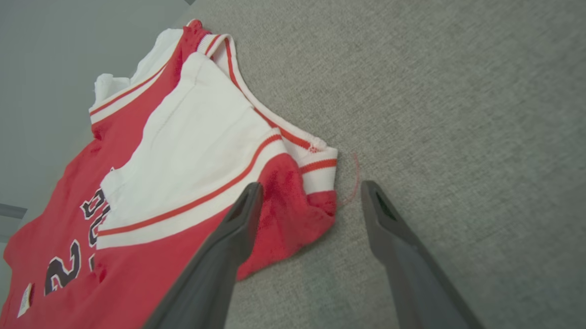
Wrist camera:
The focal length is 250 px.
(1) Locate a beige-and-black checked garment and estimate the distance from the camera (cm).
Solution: no beige-and-black checked garment in view
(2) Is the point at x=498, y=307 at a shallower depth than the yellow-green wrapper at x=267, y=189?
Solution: not in this picture
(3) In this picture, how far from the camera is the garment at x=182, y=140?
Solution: 17 centimeters
